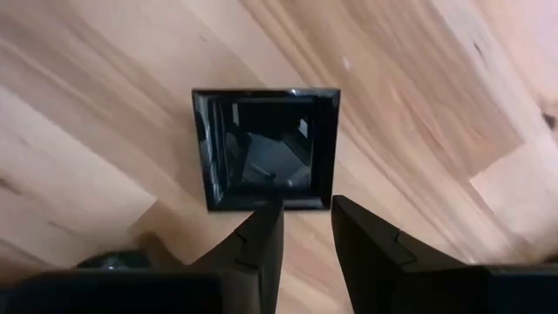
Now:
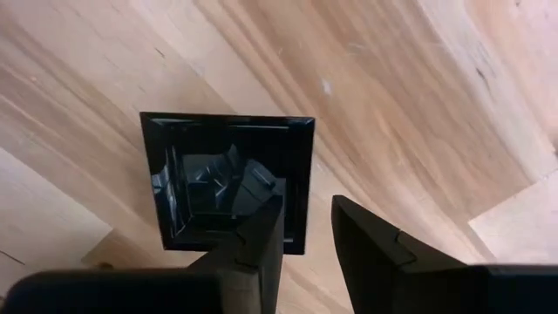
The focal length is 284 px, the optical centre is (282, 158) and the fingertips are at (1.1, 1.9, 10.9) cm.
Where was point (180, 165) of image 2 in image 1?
[221, 136]
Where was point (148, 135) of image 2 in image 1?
[197, 108]
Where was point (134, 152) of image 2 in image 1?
[177, 126]
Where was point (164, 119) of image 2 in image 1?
[208, 94]
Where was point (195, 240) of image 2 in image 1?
[235, 205]
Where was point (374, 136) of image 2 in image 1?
[387, 104]
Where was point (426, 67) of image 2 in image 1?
[431, 43]
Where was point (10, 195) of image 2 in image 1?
[67, 172]
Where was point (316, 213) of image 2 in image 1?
[340, 180]
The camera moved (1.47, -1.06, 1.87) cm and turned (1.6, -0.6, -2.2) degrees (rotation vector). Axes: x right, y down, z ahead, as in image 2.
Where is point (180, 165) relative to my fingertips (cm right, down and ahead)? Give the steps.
Match in image 1: (221, 136)
Lens distortion: small
With the camera's turn undone = (221, 136) rotated by (-1.6, 0.6, 2.2) degrees = (225, 142)
Shift in x = 225 − 180 = 45 px
Pixels from centre = 225 − 282 = -57 px
Depth = (focal length × move right − pixels from centre × move ahead) / shift = (284 × 1.47 − (-57) × 1.87) / 45 = (417.48 − (-106.59)) / 45 = 524.07 / 45 = 11.6 cm
Right of the camera = (x − centre x) × depth / focal length = (180 − 282) × 11.6 / 284 = -4.2 cm
Down from the camera = (y − centre y) × depth / focal length = (165 − 158) × 11.6 / 284 = 0.3 cm
From the fingertips = (right, down, depth) − fingertips = (-4.2, 0.3, 11.6) − (1.1, 1.9, 10.9) = (-5.3, -1.6, 0.7) cm
If I closed now, would that point be between the fingertips? no
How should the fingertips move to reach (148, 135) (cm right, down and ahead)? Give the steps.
Match in image 1: (197, 108)
Lens distortion: small
With the camera's turn undone = (197, 108) rotated by (-1.6, 0.6, 2.2) degrees = (202, 113)
Shift in x = 202 − 148 = 54 px
Pixels from centre = 202 − 282 = -80 px
Depth = (focal length × move right − pixels from centre × move ahead) / shift = (284 × 1.47 − (-80) × 1.87) / 54 = (417.48 − (-149.6)) / 54 = 567.08 / 54 = 10.5 cm
Right of the camera = (x − centre x) × depth / focal length = (148 − 282) × 10.5 / 284 = -5.0 cm
Down from the camera = (y − centre y) × depth / focal length = (135 − 158) × 10.5 / 284 = -0.9 cm
From the fingertips = (right, down, depth) − fingertips = (-5.0, -0.9, 10.5) − (1.1, 1.9, 10.9) = (-6.1, -2.8, -0.4) cm
If I closed now, would that point be between the fingertips? no
